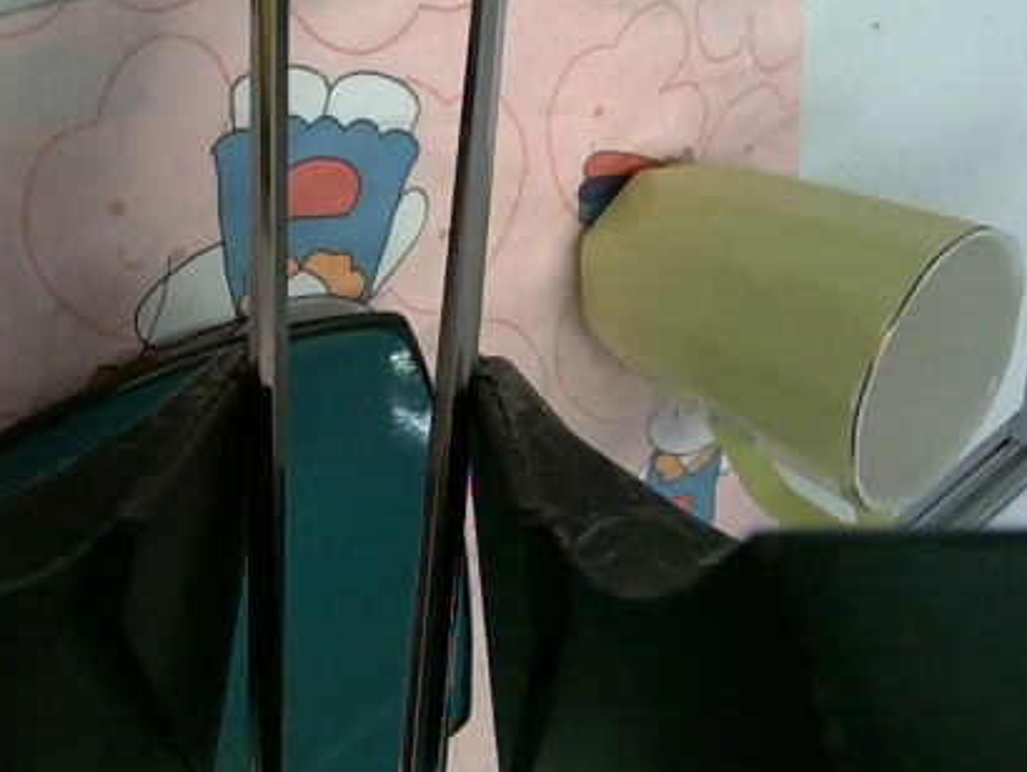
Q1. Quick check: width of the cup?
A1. 12.5 cm

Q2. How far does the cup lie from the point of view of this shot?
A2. 24.7 cm

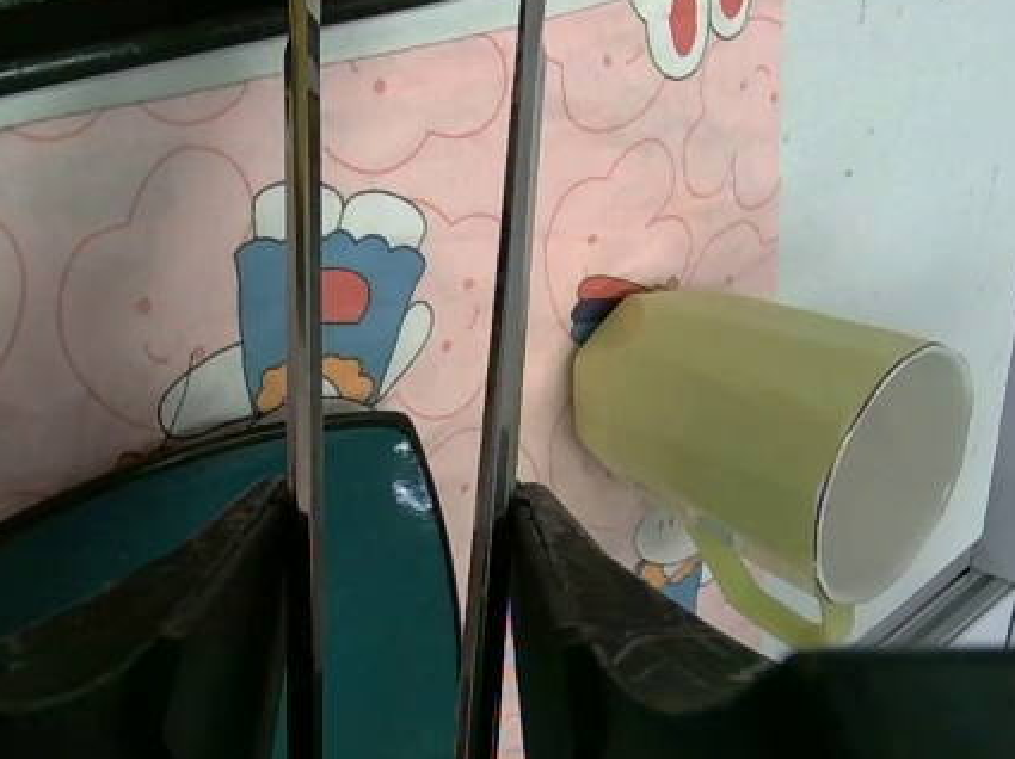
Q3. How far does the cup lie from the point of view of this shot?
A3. 25.8 cm

